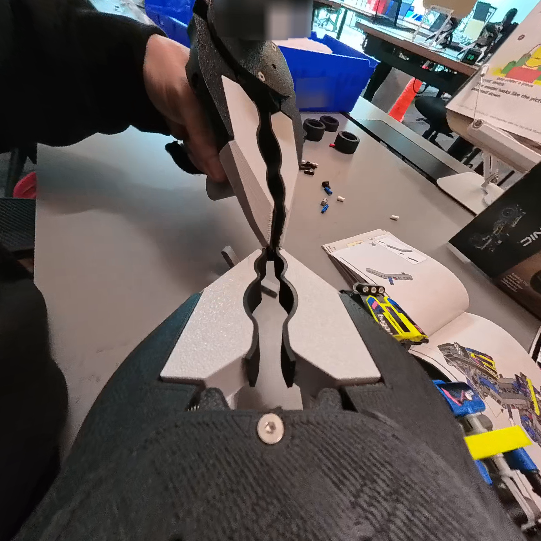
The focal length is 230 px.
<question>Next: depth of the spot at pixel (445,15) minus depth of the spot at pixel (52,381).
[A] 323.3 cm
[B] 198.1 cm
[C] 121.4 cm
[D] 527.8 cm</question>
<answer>[C] 121.4 cm</answer>
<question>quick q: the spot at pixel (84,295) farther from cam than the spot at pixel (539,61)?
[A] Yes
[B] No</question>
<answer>[B] No</answer>
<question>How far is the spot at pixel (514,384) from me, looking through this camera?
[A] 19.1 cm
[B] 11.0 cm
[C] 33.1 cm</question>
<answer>[A] 19.1 cm</answer>
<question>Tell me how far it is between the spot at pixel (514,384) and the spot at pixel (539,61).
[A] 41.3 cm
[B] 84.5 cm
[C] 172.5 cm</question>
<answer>[A] 41.3 cm</answer>
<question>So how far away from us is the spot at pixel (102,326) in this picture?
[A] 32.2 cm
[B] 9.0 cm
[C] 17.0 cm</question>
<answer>[C] 17.0 cm</answer>
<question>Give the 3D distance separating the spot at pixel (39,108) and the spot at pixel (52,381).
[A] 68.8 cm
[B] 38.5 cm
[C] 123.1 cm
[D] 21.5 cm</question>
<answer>[D] 21.5 cm</answer>
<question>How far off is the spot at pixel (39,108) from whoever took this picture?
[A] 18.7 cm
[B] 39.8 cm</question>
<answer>[A] 18.7 cm</answer>
